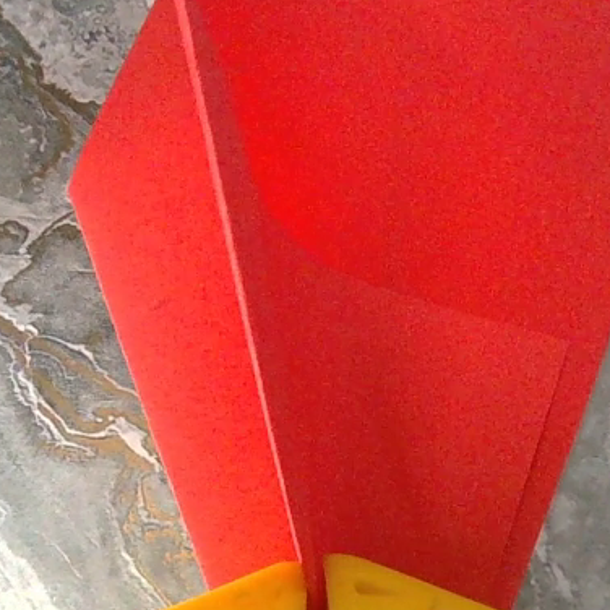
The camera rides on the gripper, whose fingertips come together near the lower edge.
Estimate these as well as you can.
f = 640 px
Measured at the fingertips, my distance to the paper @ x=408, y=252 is 2 inches.
